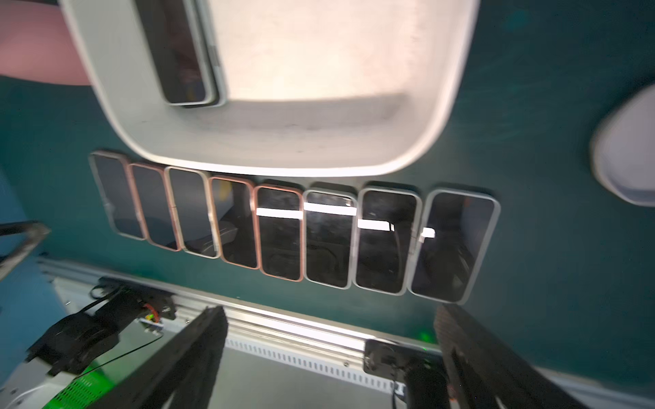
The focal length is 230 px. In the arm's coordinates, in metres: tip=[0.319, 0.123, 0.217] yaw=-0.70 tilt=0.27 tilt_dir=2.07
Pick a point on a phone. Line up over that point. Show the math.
Phone: at (278, 212)
Going straight down, the gripper lands at: (373, 179)
Offset right in the picture ~ -0.130 m
Offset up in the picture ~ -0.055 m
Picture right, in the arm's axes = (cos(yaw), sin(yaw)) = (cos(-0.70), sin(-0.70)) = (0.765, -0.644)
Picture up, in the arm's axes = (-sin(yaw), cos(yaw)) = (0.644, 0.765)
Move = offset right * picture right + offset up * picture up = -0.130 * (0.765, -0.644) + (-0.055) * (0.644, 0.765) = (-0.135, 0.042) m
New position = tip + move = (0.319, 0.123) + (-0.135, 0.042) = (0.184, 0.165) m
Distance to move = sqrt((-0.135)**2 + 0.042**2) = 0.141 m
Lined up to begin with (within 0.02 m)? 0.141 >= 0.02, so no
